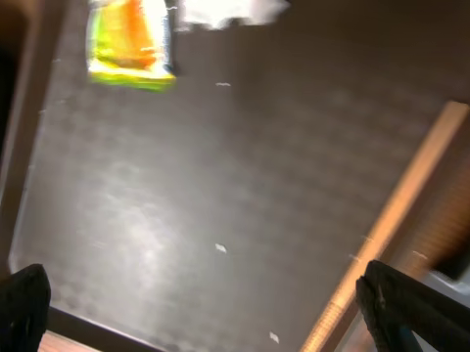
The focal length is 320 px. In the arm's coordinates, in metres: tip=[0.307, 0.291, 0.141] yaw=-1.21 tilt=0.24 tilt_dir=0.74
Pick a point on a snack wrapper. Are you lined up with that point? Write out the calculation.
Snack wrapper: at (128, 60)
Where the gripper would land: (218, 181)
Offset right in the image ≈ -0.062 m
Offset up in the image ≈ 0.086 m
Image right, in the arm's axes = (cos(yaw), sin(yaw)) = (cos(-1.21), sin(-1.21)) = (0.353, -0.936)
Image up, in the arm's axes = (-sin(yaw), cos(yaw)) = (0.936, 0.353)
Move = offset right × image right + offset up × image up = -0.062 × (0.353, -0.936) + 0.086 × (0.936, 0.353) = (0.059, 0.088) m
Target = tip + move = (0.307, 0.291) + (0.059, 0.088) = (0.366, 0.379) m
Length of the move = √(0.059² + 0.088²) = 0.106 m
Lined up (within 0.02 m)? 0.106 ≥ 0.02, so no
